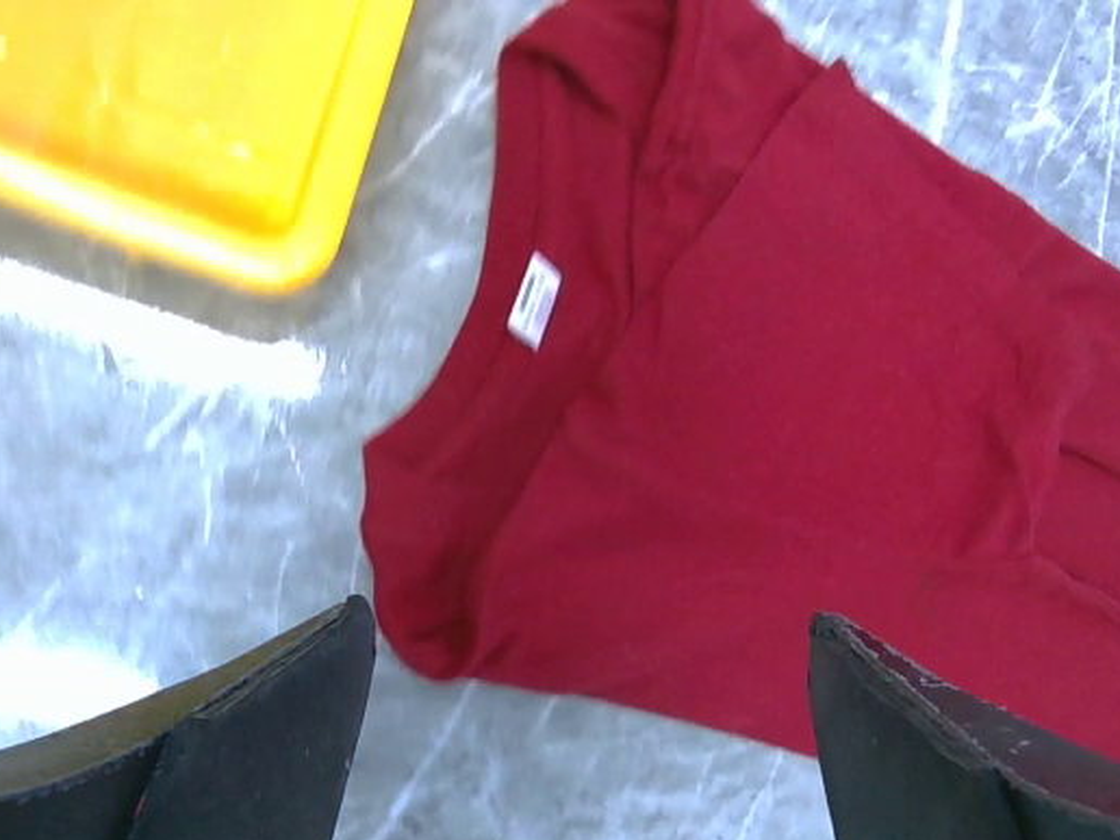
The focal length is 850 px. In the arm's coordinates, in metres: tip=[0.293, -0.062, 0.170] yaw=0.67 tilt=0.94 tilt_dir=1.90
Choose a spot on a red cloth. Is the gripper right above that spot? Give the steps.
Red cloth: at (830, 380)
Where the gripper would land: (419, 568)
Gap right in the image ≈ 0.164 m
Gap up in the image ≈ 0.074 m
Image right, in the arm's axes = (cos(yaw), sin(yaw)) = (cos(0.67), sin(0.67)) = (0.784, 0.621)
Image up, in the arm's axes = (-sin(yaw), cos(yaw)) = (-0.621, 0.784)
Move = gap right × image right + gap up × image up = 0.164 × (0.784, 0.621) + 0.074 × (-0.621, 0.784) = (0.083, 0.160) m
Goal = tip + move = (0.293, -0.062) + (0.083, 0.160) = (0.376, 0.098) m
Length of the move = √(0.083² + 0.160²) = 0.180 m
Lined up (within 0.02 m)? 0.180 ≥ 0.02, so no
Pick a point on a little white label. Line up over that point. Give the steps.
Little white label: at (530, 313)
Where the gripper would land: (419, 568)
Gap right in the image ≈ 0.038 m
Gap up in the image ≈ 0.090 m
Image right, in the arm's axes = (cos(yaw), sin(yaw)) = (cos(0.67), sin(0.67)) = (0.784, 0.621)
Image up, in the arm's axes = (-sin(yaw), cos(yaw)) = (-0.621, 0.784)
Move = gap right × image right + gap up × image up = 0.038 × (0.784, 0.621) + 0.090 × (-0.621, 0.784) = (-0.026, 0.094) m
Goal = tip + move = (0.293, -0.062) + (-0.026, 0.094) = (0.267, 0.032) m
Length of the move = √((-0.026)² + 0.094²) = 0.098 m
Lined up before moving (within 0.02 m)? 0.098 ≥ 0.02, so no
